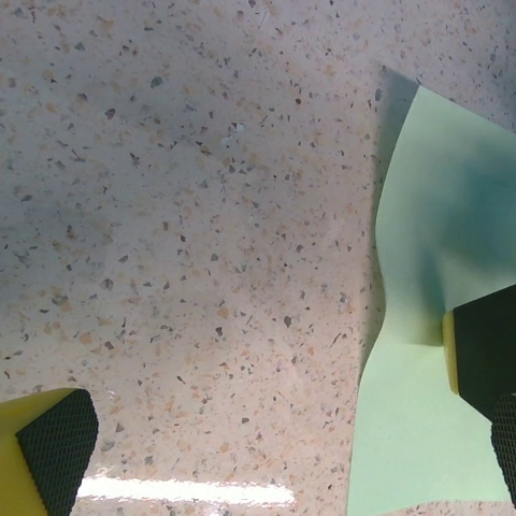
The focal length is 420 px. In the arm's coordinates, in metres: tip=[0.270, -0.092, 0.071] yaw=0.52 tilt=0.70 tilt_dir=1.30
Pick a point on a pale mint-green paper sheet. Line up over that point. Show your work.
Pale mint-green paper sheet: pixel (485, 210)
Going straight down, the gripper lands at: (203, 353)
Error right in the picture ≈ 0.151 m
Error up in the picture ≈ 0.059 m
Picture right, in the arm's axes = (cos(yaw), sin(yaw)) = (cos(0.52), sin(0.52)) = (0.868, 0.497)
Picture up, in the arm's axes = (-sin(yaw), cos(yaw)) = (-0.497, 0.868)
Move = error right × picture right + error up × picture up = 0.151 × (0.868, 0.497) + 0.059 × (-0.497, 0.868) = (0.102, 0.126) m
Goal = tip + move = (0.270, -0.092) + (0.102, 0.126) = (0.372, 0.034) m
Distance to move = √(0.102² + 0.126²) = 0.162 m
Lined up to begin with (within 0.02 m)? 0.162 ≥ 0.02, so no
